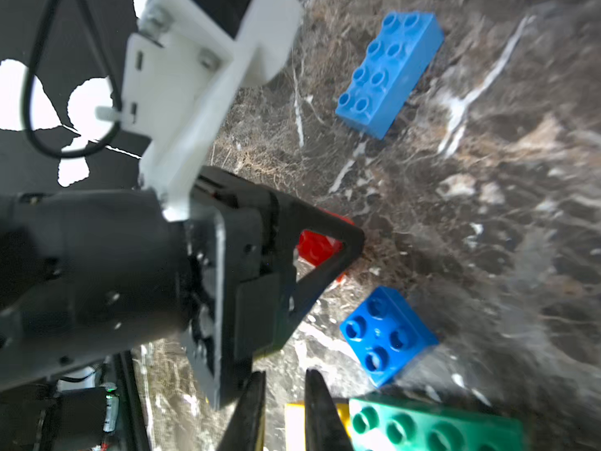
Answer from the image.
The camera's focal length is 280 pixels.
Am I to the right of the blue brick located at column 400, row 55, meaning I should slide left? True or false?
false
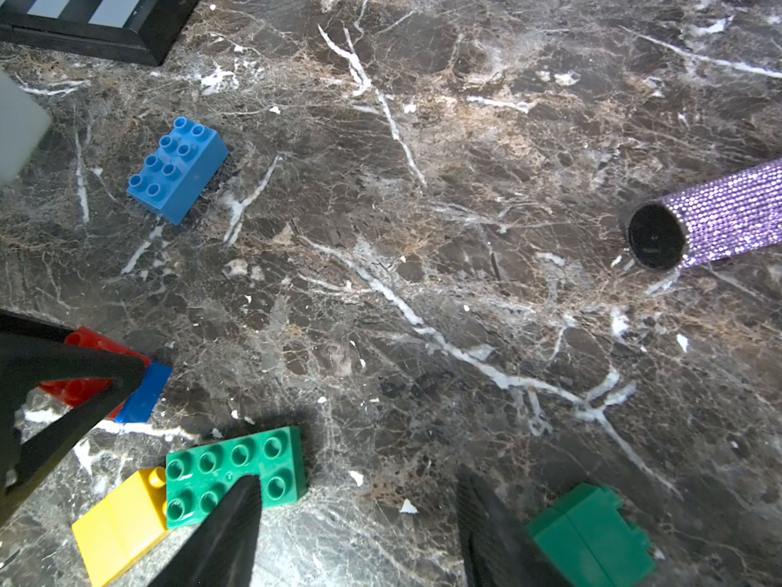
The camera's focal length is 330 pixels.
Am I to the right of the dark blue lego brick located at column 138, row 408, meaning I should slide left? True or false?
true
